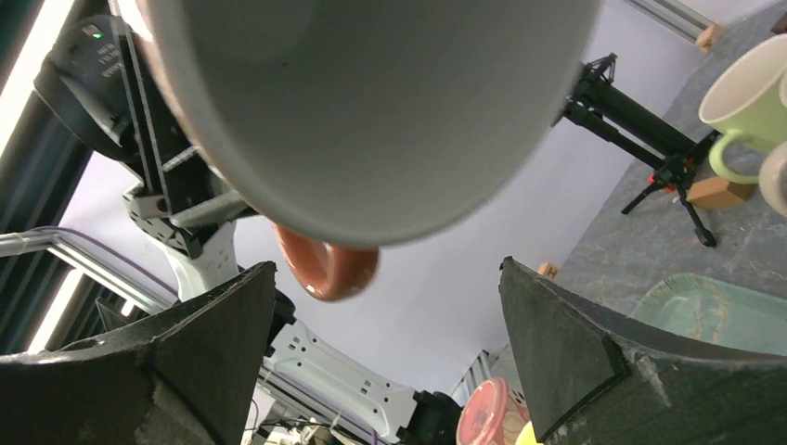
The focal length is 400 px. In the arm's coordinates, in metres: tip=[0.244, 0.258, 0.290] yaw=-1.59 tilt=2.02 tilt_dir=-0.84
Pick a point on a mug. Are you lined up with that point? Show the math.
Mug: at (365, 108)
Spot straight below the gripper: below the picture
Error right in the picture ≈ 0.037 m
Error up in the picture ≈ -0.037 m (measured parallel to the ground, though from here the point appears above the landing spot)
Picture right, in the arm's axes = (cos(yaw), sin(yaw)) = (cos(-1.59), sin(-1.59)) = (-0.019, -1.000)
Picture up, in the arm's axes = (-sin(yaw), cos(yaw)) = (1.000, -0.019)
Move = error right × picture right + error up × picture up = 0.037 × (-0.019, -1.000) + (-0.037) × (1.000, -0.019) = (-0.038, -0.036) m
New position = tip + move = (0.244, 0.258) + (-0.038, -0.036) = (0.206, 0.222) m
Distance to move = √((-0.038)² + (-0.036)²) = 0.052 m
Lined up (within 0.02 m)? 0.052 ≥ 0.02, so no
